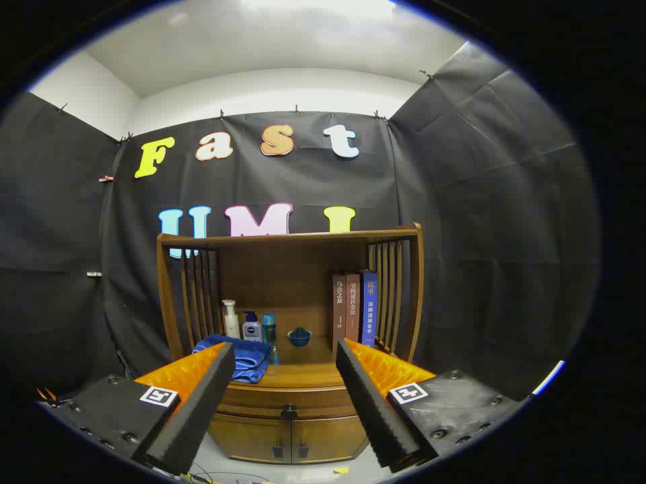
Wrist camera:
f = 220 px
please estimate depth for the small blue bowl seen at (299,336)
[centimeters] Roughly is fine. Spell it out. sixty-three centimetres
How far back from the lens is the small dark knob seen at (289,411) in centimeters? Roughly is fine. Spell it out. thirty-six centimetres
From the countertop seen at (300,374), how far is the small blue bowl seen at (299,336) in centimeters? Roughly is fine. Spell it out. eighteen centimetres
